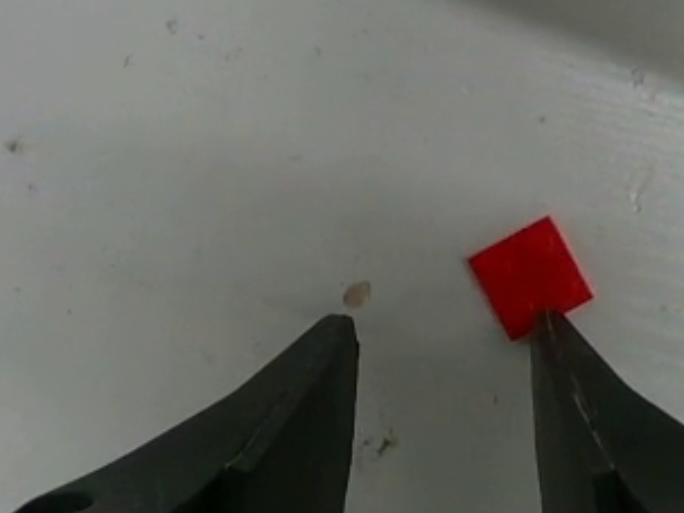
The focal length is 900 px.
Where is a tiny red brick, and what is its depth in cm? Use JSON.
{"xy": [527, 276], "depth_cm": 15.3}
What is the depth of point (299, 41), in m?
0.16
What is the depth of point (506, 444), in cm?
15.4
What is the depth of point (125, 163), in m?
0.16
